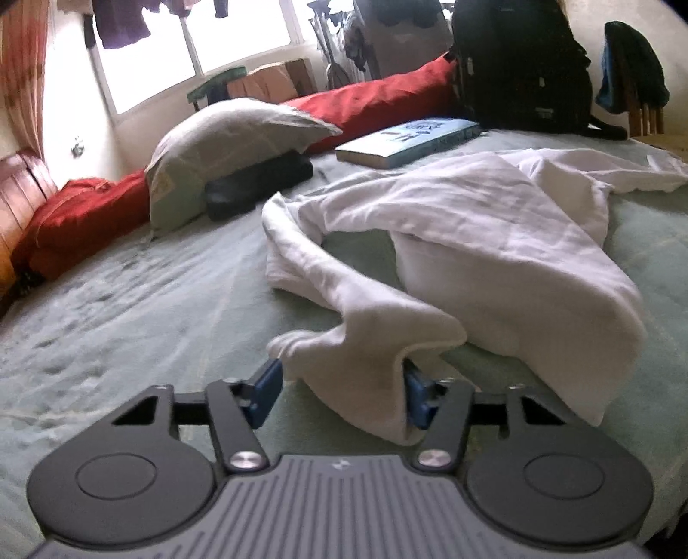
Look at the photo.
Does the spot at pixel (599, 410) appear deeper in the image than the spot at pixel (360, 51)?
No.
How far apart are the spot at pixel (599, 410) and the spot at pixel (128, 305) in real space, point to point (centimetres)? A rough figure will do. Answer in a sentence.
In the real scene, the spot at pixel (599, 410) and the spot at pixel (128, 305) are separated by 47 cm, point to point.
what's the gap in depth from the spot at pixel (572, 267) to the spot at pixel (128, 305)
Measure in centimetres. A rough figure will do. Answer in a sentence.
From the viewpoint, the spot at pixel (128, 305) is farther than the spot at pixel (572, 267) by approximately 23 cm.
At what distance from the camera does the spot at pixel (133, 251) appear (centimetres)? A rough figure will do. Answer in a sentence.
In camera coordinates, the spot at pixel (133, 251) has a depth of 54 cm.
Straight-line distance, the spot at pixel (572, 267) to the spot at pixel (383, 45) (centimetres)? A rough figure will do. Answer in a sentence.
The spot at pixel (572, 267) and the spot at pixel (383, 45) are 192 cm apart.
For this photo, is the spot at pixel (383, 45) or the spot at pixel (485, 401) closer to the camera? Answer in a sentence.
The nearer to the camera, of the spot at pixel (383, 45) and the spot at pixel (485, 401), is the spot at pixel (485, 401).
